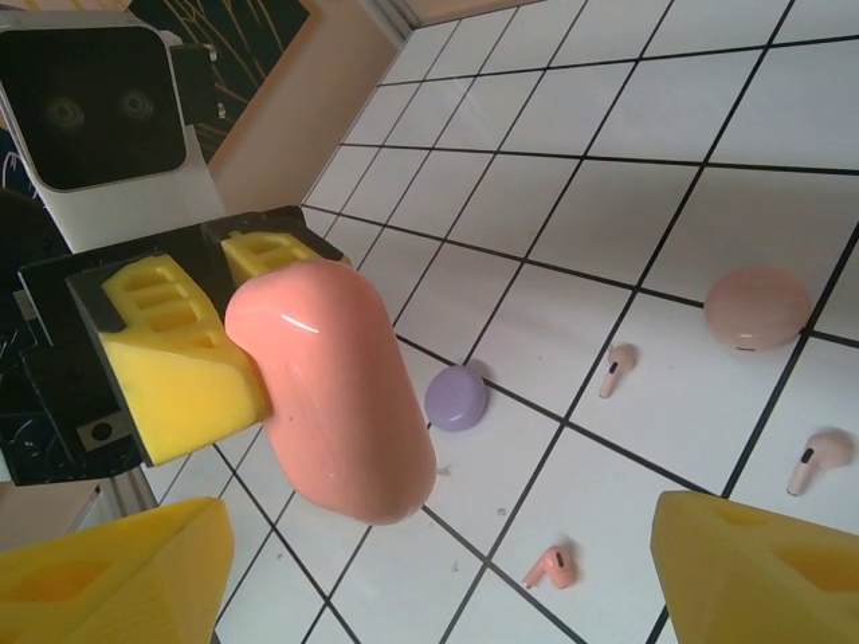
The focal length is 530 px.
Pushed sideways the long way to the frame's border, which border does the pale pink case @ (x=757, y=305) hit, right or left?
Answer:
left
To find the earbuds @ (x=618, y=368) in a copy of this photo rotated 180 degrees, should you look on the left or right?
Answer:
left
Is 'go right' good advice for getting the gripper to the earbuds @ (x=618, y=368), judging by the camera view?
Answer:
yes
